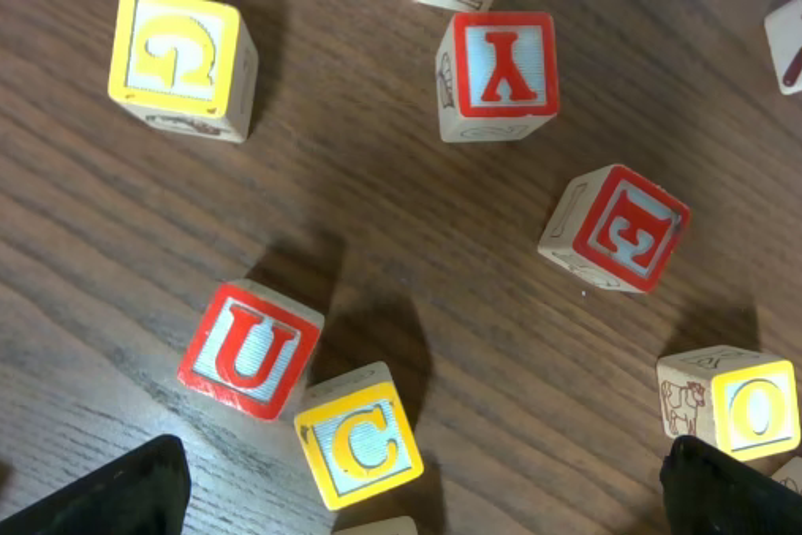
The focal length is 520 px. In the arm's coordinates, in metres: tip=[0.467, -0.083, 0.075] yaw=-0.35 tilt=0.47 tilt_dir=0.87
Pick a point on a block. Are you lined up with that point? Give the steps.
Block: pixel (351, 426)
Spot straight below the gripper: (386, 401)
Offset right in the image: about -0.009 m
Offset up in the image: about -0.007 m
Image right, in the arm's axes = (cos(yaw), sin(yaw)) = (cos(-0.35), sin(-0.35)) = (0.939, -0.343)
Image up, in the arm's axes = (-sin(yaw), cos(yaw)) = (0.343, 0.939)
Move = offset right * image right + offset up * image up = -0.009 * (0.939, -0.343) + (-0.007) * (0.343, 0.939) = (-0.011, -0.003) m
Goal = tip + move = (0.467, -0.083) + (-0.011, -0.003) = (0.456, -0.086) m
Length of the move = sqrt((-0.011)^2 + (-0.003)^2) = 0.011 m
Lined up (within 0.02 m)? 0.011 < 0.02, so yes
